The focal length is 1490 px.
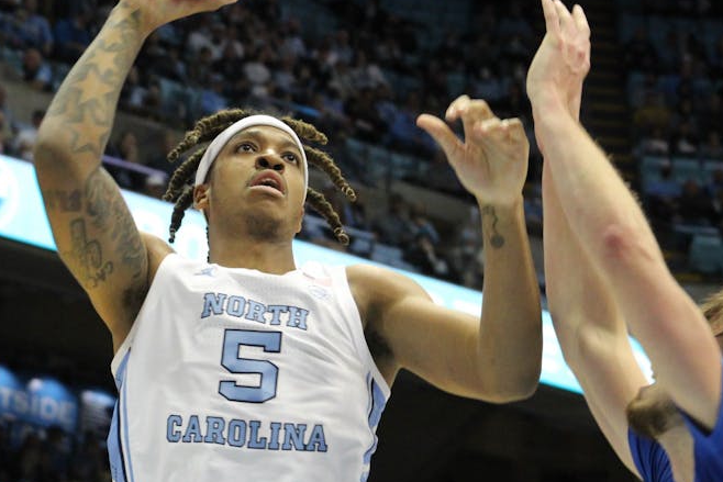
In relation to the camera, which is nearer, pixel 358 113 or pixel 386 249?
pixel 386 249

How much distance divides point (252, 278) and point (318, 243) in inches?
301

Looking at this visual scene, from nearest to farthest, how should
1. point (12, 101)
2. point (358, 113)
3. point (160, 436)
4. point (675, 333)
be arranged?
point (675, 333) < point (160, 436) < point (12, 101) < point (358, 113)

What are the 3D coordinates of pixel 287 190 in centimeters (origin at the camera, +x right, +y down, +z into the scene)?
(-17, -12, 342)

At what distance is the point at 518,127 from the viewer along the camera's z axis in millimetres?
3012

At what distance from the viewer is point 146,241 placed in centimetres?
339

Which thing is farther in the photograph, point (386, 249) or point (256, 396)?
point (386, 249)

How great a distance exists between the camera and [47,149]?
3043mm

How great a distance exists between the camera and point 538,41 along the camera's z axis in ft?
59.7

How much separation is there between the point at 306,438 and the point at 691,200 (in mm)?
12290

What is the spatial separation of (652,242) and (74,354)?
1155 centimetres

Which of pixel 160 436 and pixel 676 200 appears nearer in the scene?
pixel 160 436

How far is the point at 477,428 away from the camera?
1521 cm

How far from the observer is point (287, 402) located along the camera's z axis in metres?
3.07

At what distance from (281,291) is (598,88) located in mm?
15819

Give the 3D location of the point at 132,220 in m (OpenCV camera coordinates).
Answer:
(-0.50, -0.05, 3.26)

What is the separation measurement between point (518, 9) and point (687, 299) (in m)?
17.1

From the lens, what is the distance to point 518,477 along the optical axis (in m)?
15.7

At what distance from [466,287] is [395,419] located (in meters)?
3.40

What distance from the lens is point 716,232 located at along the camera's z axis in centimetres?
1400

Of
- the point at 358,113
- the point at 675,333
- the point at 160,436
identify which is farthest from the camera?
the point at 358,113

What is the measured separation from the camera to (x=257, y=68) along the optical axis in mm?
14194

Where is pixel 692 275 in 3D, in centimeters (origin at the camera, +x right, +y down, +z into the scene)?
(299, 31, 1332)
